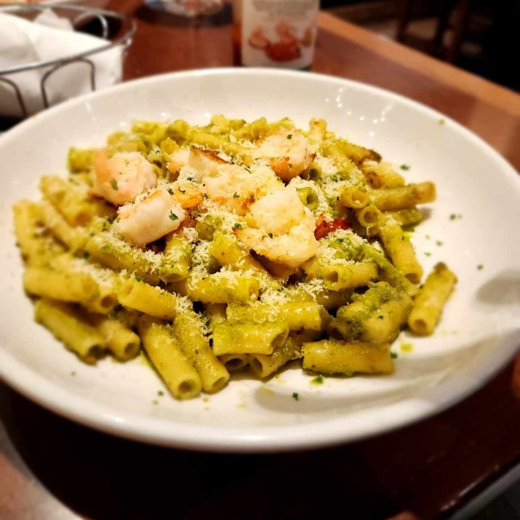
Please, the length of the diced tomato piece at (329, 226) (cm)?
Approx. 1.8 cm
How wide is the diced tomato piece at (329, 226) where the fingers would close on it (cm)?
Approx. 1.0 cm
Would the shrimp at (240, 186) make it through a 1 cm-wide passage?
No
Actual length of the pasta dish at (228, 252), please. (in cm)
Approx. 20.8 cm
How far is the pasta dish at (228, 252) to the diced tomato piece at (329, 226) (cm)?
Approx. 5.9 cm
